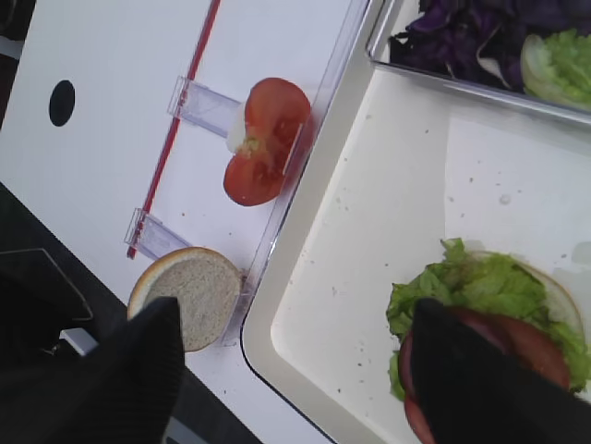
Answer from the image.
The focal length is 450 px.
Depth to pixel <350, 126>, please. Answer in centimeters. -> About 32.8 cm.
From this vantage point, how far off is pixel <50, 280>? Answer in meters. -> About 1.719 m.
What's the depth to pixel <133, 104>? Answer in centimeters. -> About 48.3 cm.
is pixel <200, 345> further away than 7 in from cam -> Yes.
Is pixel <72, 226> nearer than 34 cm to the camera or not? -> No.
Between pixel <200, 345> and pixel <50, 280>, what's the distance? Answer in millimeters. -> About 1617 mm.
